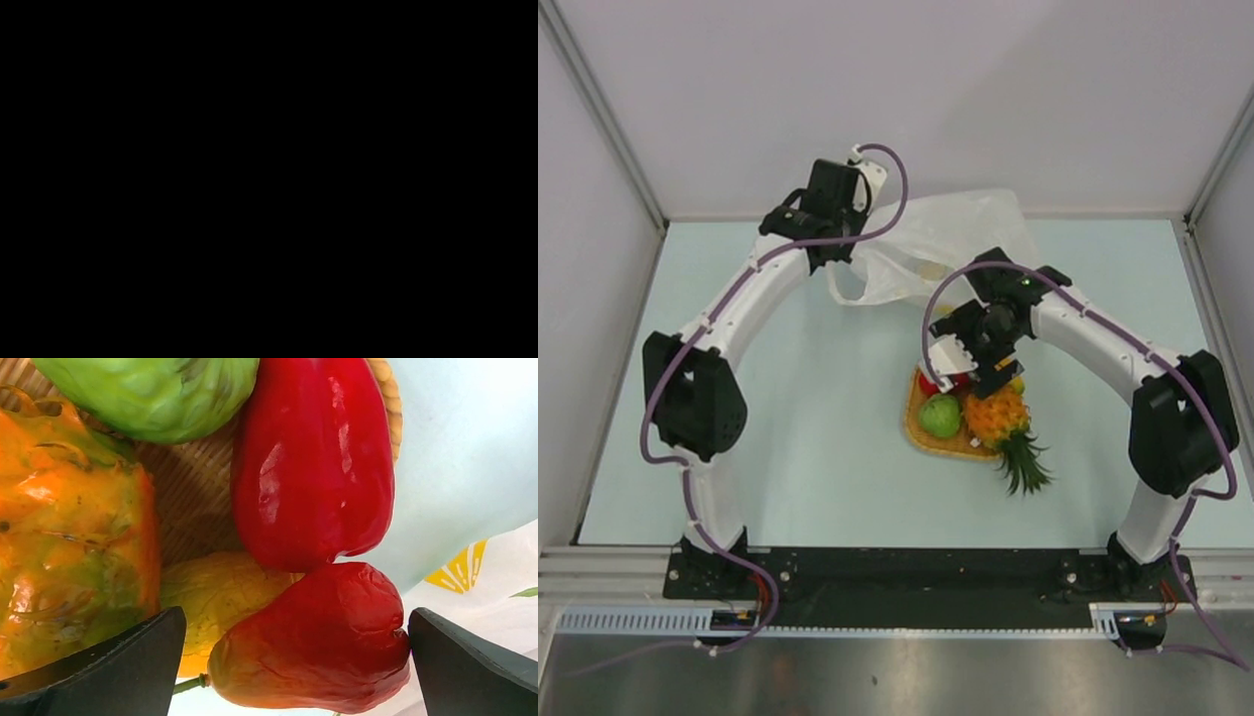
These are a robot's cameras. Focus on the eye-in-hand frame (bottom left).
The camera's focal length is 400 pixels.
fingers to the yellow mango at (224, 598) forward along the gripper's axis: 0.7 inches
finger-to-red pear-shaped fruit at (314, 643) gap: 0.8 inches
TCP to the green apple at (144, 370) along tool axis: 1.2 inches
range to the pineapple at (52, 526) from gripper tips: 3.2 inches
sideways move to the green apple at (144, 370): 1.6 inches to the left
